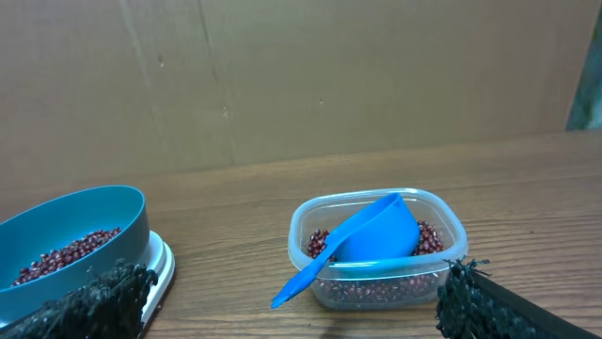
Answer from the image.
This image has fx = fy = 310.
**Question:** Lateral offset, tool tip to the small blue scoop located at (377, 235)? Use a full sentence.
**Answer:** To line the gripper up with the small blue scoop located at (377, 235), it needs to move 66 mm to the right.

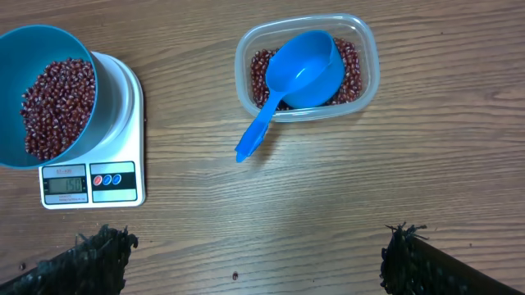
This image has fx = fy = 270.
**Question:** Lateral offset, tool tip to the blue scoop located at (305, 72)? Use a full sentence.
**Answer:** To line the gripper up with the blue scoop located at (305, 72), it needs to move 57 mm to the right.

